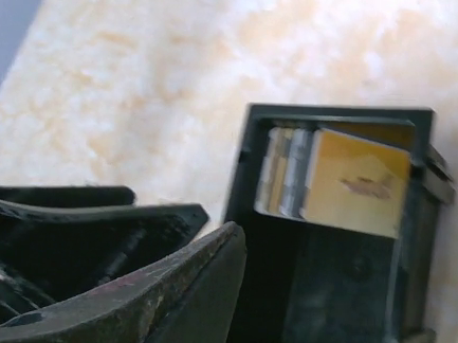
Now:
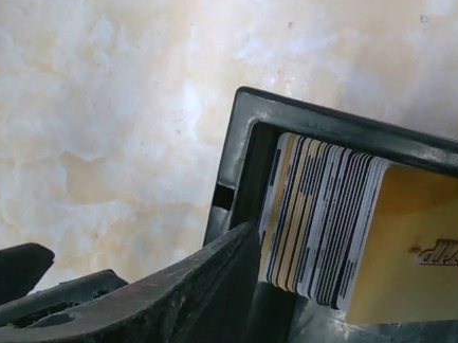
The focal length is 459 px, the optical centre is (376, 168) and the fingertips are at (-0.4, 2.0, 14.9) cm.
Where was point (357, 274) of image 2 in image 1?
[311, 195]
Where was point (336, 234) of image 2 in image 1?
[300, 175]
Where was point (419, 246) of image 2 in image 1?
[347, 179]
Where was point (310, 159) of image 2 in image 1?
[286, 138]
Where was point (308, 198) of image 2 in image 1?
[285, 159]
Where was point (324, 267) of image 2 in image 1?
[294, 196]
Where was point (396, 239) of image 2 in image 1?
[332, 173]
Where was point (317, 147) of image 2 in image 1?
[289, 131]
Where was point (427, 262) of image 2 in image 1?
[354, 190]
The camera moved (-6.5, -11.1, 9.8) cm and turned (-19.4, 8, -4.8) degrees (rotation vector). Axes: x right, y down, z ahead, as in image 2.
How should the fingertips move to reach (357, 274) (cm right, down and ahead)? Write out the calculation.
In image 1: (311, 195)
Lens distortion: small
With the camera's turn undone = (311, 195) rotated by (19.4, -8, 4.8) degrees = (244, 25)
Disparity in y = 25 - 274 = -249 px
Pixels from centre = 25 - 168 = -143 px
Depth = (focal length * move down - pixels from centre * move ahead) / disparity = (459 * (-11.1) - (-143) * 9.8) / (-249) = (-5094.9 - (-1401.4)) / (-249) = -3693.5 / (-249) = 14.8 cm
Right of the camera = (x - centre x) * depth / focal length = (357 - 376) * 14.8 / 459 = -0.6 cm
Down from the camera = (y - centre y) * depth / focal length = (274 - 168) * 14.8 / 459 = 3.4 cm
Offset = (right, down, depth) - fingertips = (-0.6, 3.4, 14.8) - (-0.4, 2.0, 14.9) = (-0.2, 1.4, -0.1) cm
Between the fingers? yes
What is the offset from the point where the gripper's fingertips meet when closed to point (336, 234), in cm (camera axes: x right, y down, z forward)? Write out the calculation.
In image 1: (300, 175)
Lens distortion: small
With the camera's turn undone = (300, 175) rotated by (19.4, -8, 4.8) degrees = (232, 1)
Disparity in y = 1 - 234 = -233 px
Pixels from centre = 1 - 168 = -167 px
Depth = (focal length * move down - pixels from centre * move ahead) / disparity = (459 * (-11.1) - (-167) * 9.8) / (-233) = (-5094.9 - (-1636.6)) / (-233) = -3458.3 / (-233) = 14.8 cm
Right of the camera = (x - centre x) * depth / focal length = (336 - 376) * 14.8 / 459 = -1.3 cm
Down from the camera = (y - centre y) * depth / focal length = (234 - 168) * 14.8 / 459 = 2.1 cm
Offset = (right, down, depth) - fingertips = (-1.3, 2.1, 14.8) - (-0.4, 2.0, 14.9) = (-0.9, 0.1, -0.1) cm
Between the fingers? yes
